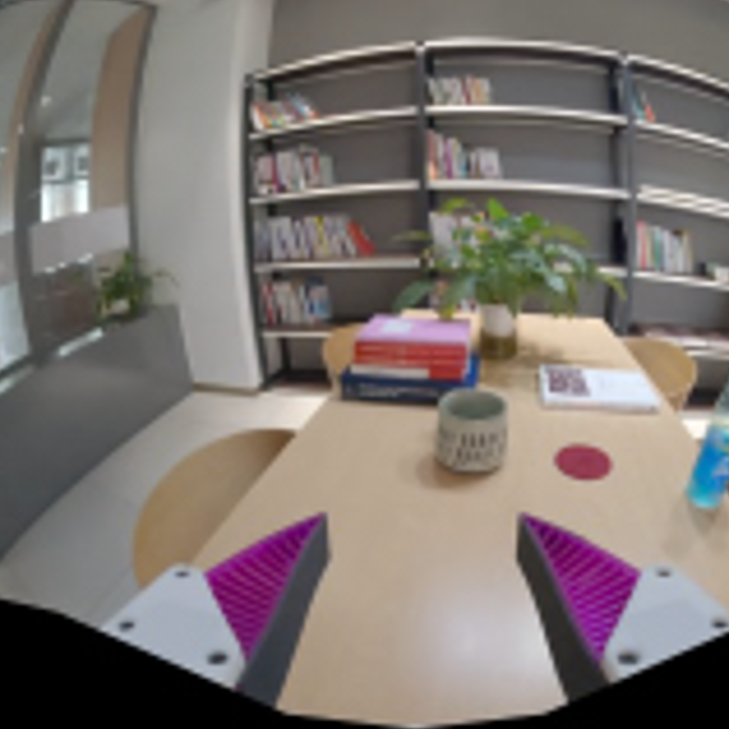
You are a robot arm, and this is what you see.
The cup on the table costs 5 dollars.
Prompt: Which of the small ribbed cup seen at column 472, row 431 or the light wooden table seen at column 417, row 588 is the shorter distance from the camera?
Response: the light wooden table

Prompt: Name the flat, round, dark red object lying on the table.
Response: A red coaster

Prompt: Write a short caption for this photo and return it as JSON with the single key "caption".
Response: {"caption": "A robotic gripper reaches over a wooden table in a room lined with bookshelves."}

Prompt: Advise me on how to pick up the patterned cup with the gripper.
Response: Keep the cup upright and grip it gently around its sides, in case it is fragile or holds liquid.

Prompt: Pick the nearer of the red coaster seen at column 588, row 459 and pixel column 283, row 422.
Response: the red coaster seen at column 588, row 459

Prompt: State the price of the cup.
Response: The cup costs 5 dollars.

